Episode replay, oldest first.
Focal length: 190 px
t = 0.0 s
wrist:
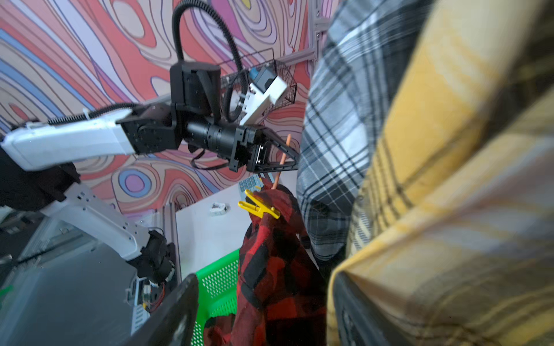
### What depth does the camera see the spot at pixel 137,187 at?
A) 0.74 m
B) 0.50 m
A

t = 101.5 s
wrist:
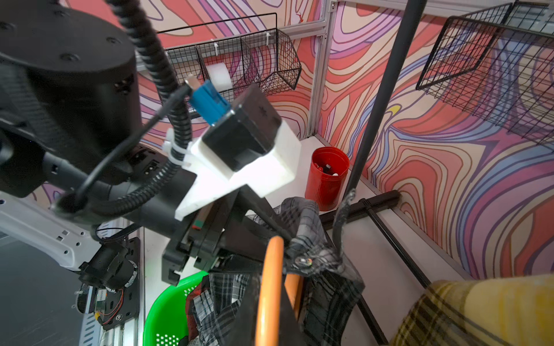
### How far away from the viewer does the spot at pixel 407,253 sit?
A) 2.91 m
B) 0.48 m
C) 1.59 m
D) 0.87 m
B

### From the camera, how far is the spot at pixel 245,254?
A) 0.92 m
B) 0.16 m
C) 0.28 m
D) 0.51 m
B

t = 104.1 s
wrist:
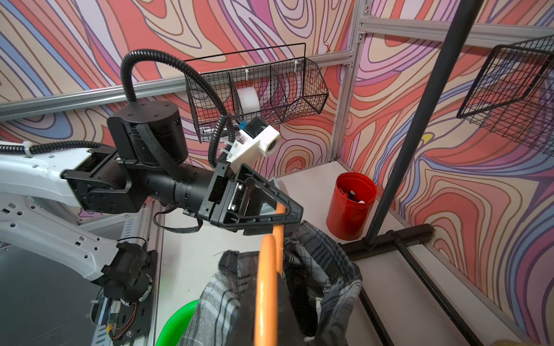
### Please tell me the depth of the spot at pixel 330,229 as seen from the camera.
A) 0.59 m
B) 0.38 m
A

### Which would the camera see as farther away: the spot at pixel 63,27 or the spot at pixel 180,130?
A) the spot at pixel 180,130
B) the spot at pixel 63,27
B

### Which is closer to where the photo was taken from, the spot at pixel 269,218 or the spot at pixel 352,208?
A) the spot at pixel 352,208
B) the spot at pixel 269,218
B

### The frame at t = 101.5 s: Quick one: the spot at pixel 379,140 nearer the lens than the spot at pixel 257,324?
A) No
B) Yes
A

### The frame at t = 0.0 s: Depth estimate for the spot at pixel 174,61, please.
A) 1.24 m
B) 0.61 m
B

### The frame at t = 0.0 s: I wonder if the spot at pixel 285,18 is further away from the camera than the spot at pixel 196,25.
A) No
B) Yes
B

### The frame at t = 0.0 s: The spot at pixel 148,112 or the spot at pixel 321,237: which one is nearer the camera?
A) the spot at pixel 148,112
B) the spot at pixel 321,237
B

